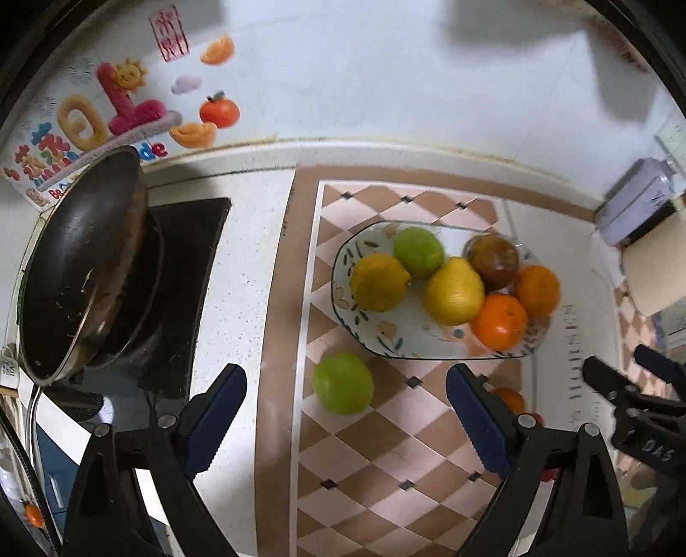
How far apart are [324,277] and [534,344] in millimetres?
265

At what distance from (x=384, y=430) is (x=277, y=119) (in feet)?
1.34

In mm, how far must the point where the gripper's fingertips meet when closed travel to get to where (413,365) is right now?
164

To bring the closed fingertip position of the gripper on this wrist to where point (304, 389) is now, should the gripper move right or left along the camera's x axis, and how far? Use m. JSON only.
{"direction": "left", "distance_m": 0.042}

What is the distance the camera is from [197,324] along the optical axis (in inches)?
11.32

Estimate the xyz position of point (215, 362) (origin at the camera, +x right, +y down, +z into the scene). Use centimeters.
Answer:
(-15.0, 8.4, 27.3)

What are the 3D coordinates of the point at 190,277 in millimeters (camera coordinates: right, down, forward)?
(-203, -18, 305)

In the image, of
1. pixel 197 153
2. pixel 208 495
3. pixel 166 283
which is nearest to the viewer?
pixel 208 495

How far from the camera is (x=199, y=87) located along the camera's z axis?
22.5cm

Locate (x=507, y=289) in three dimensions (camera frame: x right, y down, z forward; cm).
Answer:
(19.9, -0.2, 27.5)

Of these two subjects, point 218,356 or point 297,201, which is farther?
point 297,201

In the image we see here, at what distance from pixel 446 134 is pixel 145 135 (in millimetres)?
469

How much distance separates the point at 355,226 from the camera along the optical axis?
0.33 metres

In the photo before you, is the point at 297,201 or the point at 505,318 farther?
the point at 297,201

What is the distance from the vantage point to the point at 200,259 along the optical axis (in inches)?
12.38

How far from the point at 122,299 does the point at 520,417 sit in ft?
1.00

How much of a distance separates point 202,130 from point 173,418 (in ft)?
1.31

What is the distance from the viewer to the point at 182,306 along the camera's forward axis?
11.46 inches

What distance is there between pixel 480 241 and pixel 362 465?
27.5 cm

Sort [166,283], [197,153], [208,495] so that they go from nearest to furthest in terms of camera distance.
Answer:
[208,495]
[166,283]
[197,153]

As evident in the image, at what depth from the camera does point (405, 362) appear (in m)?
0.27

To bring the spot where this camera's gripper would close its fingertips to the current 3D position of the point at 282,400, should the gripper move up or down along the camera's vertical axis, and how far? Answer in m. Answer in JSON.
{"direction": "down", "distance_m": 0.083}

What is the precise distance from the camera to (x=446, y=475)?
0.22 meters

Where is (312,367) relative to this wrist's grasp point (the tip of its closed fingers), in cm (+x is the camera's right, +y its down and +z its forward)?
(-3.4, 4.7, 14.0)

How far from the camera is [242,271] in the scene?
0.31 metres

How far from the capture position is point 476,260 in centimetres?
25.9
